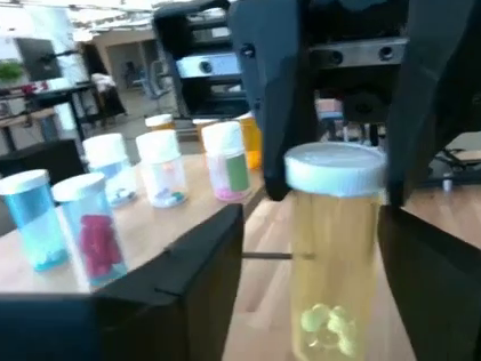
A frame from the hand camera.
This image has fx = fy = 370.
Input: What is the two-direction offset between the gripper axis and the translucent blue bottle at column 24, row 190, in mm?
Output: 174 millimetres to the left, 42 millimetres down.
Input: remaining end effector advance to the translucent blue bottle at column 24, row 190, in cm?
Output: Around 11.2 centimetres.
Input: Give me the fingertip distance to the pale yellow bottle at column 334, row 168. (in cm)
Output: Around 2.5 centimetres.
